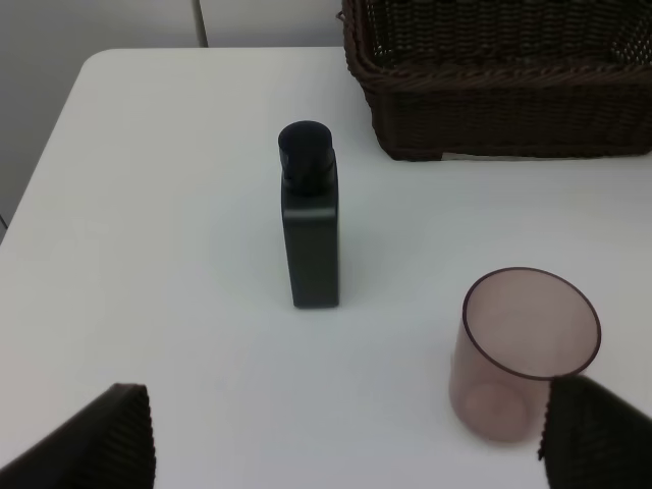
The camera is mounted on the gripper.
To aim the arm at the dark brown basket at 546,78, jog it 15.1 cm right and 1.3 cm up.
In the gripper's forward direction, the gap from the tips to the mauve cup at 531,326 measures 20.2 cm.
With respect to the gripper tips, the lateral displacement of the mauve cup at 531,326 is 11.0 cm right.
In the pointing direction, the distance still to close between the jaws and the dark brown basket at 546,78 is 34.9 cm.
